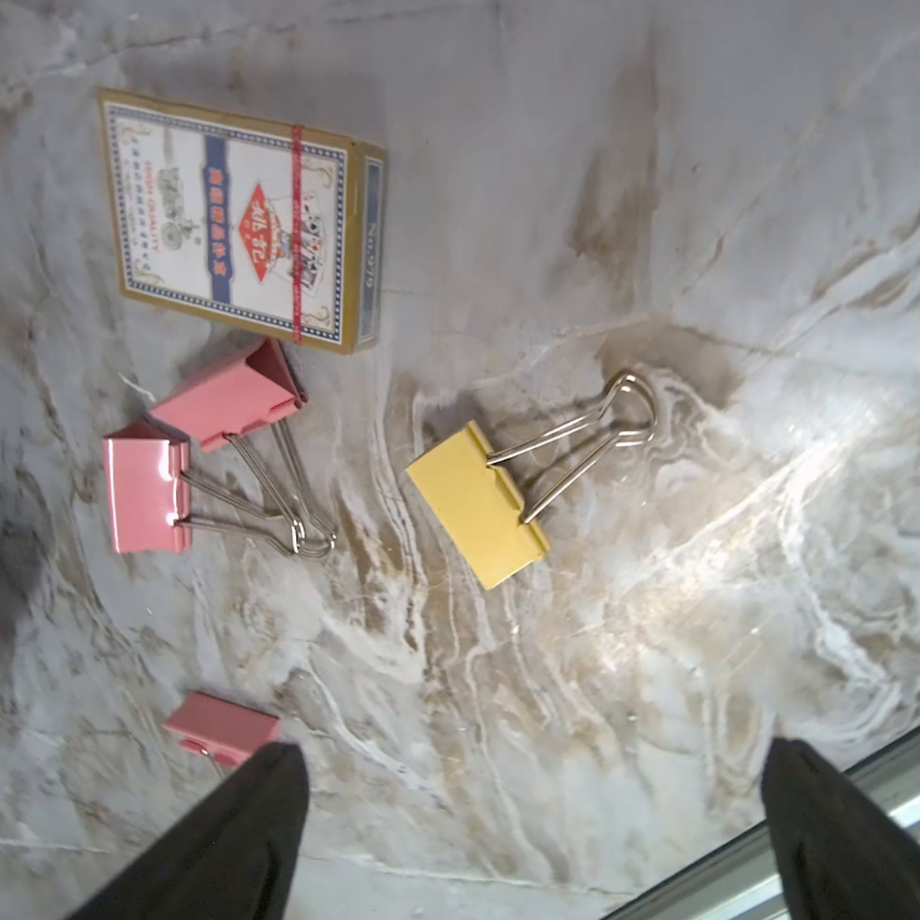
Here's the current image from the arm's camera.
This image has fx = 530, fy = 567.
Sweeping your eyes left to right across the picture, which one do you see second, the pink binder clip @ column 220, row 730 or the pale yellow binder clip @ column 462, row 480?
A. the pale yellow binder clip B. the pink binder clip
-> A
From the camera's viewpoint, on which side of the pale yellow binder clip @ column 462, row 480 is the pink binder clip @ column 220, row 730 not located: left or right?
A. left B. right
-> B
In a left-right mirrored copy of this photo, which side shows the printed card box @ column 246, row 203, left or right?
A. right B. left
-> A
